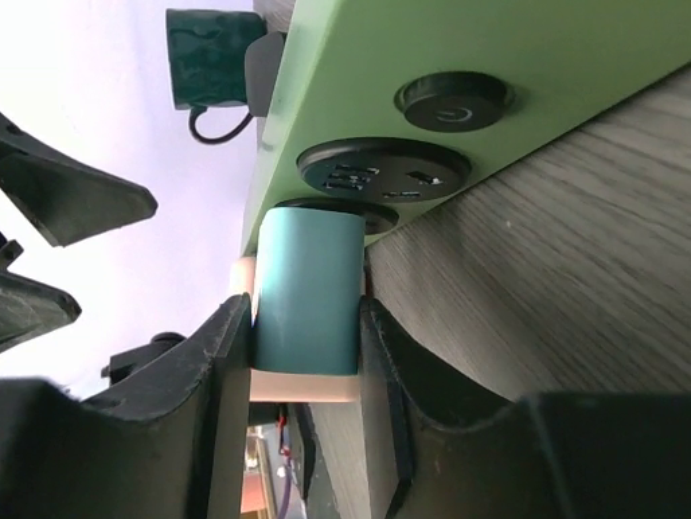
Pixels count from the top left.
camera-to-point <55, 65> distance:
573 mm
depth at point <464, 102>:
77 mm
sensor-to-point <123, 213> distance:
264 mm
